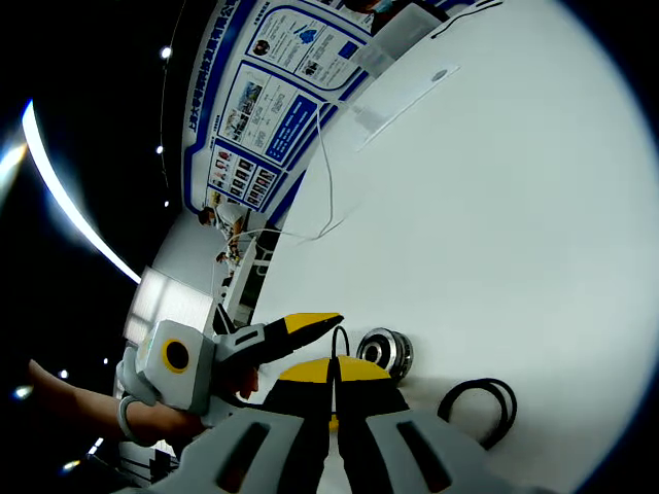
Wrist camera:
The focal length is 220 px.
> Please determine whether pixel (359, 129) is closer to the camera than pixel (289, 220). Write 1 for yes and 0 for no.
1
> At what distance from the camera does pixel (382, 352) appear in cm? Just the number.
13.3
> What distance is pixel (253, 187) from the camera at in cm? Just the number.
309.4
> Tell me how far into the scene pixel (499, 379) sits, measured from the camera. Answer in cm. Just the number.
7.5
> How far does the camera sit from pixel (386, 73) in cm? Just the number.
60.4
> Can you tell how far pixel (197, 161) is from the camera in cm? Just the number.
266.2
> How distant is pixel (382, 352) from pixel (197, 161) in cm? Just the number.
363.9
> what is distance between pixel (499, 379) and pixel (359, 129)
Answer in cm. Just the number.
58.7
